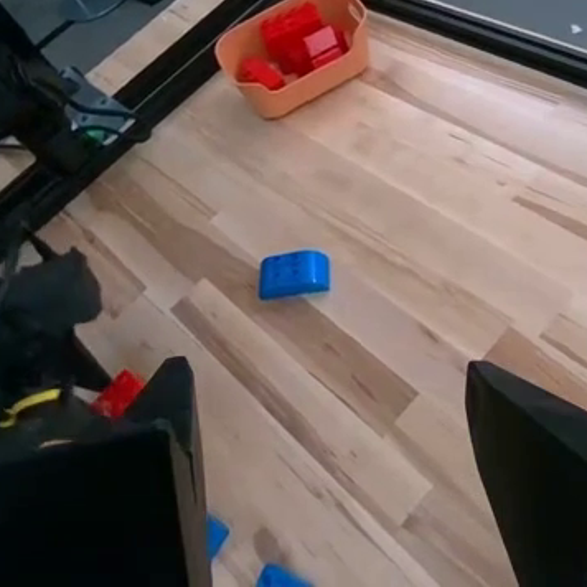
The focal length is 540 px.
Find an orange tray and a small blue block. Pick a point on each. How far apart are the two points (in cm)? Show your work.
Orange tray: pixel (271, 108), depth ~ 56.3 cm
Small blue block: pixel (295, 272), depth ~ 45.4 cm
Offset in the image plane ~ 18.2 cm
Depth offset = 56.3 - 45.4 = 10.9 cm
Distance = sqrt(offset in the image plane**2 + depth offset**2) = sqrt(18.2**2 + 10.9**2) = 21.2 cm
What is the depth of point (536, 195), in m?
0.454
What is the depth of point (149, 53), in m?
0.706
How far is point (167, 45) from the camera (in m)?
0.703
